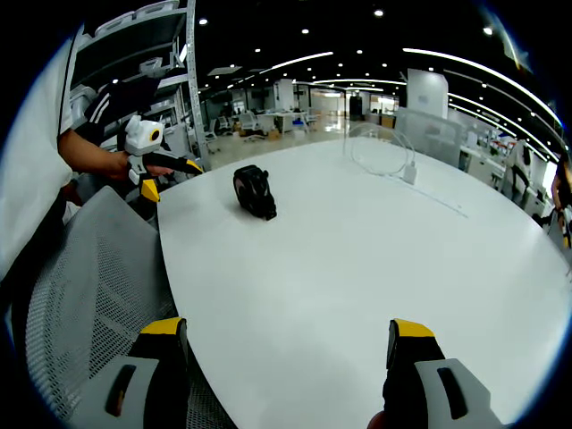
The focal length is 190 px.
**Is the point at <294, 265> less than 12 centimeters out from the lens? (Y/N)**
N

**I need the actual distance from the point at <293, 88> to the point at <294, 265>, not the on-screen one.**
625.4 centimeters

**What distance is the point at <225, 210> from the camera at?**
37.1 centimeters

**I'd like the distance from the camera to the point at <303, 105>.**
492.0 centimeters

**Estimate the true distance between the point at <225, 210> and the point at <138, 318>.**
26.4 centimeters

